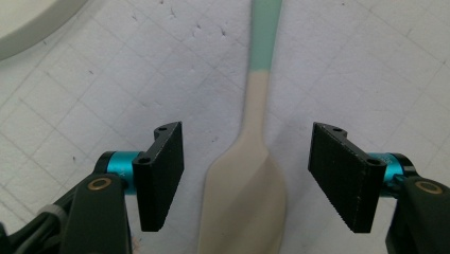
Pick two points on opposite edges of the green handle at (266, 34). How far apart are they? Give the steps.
Actual size ≈ 1.3 cm
Endpoints: (252, 33), (275, 36)
Apparent size = √((275 − 252)² + (36 − 33)²) = 23 px
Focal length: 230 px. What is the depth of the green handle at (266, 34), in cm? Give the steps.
Depth = focal length × actual size ÷ apparent size = 230 × 1.3 ÷ 23 = 13.0 cm
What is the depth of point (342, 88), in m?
0.123
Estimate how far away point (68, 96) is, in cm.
12.4
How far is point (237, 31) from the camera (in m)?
0.126
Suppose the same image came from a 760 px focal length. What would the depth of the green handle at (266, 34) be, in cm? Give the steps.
Depth = focal length × actual size ÷ apparent size = 760 × 1.3 ÷ 23 = 43.0 cm
